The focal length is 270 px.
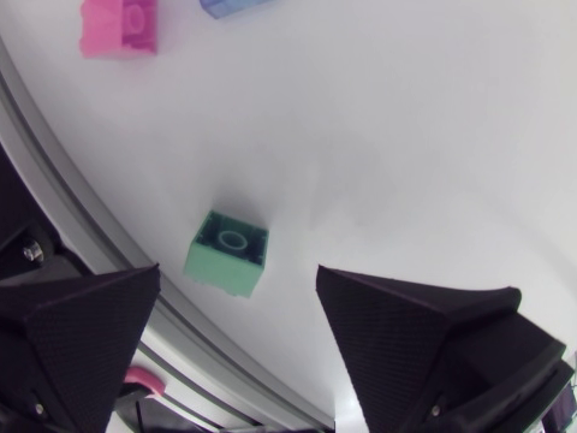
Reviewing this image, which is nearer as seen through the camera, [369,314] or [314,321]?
[369,314]

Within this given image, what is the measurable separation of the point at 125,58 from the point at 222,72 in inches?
1.97

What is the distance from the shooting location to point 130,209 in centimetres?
13.2

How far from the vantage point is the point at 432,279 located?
153 mm

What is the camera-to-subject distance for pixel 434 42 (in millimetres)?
95

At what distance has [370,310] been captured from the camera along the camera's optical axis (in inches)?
2.87

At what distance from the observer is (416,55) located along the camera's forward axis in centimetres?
9.9

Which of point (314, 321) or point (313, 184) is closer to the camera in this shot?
point (313, 184)

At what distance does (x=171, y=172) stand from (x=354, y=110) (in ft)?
0.297

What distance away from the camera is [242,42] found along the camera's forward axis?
9.7cm

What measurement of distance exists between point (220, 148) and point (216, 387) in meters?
0.143

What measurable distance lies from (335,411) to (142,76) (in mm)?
332

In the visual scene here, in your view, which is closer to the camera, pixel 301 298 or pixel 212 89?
pixel 212 89

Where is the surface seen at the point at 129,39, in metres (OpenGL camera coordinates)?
(-0.056, 0.066, -0.072)

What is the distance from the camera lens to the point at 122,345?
67 millimetres

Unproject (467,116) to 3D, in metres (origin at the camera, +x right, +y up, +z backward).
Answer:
(0.093, 0.048, -0.110)

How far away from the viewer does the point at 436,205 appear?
0.131 meters

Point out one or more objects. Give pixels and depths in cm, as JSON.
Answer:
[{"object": "green brick", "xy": [230, 254], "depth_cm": 11.5}, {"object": "pink brick", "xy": [122, 25], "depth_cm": 6.5}]
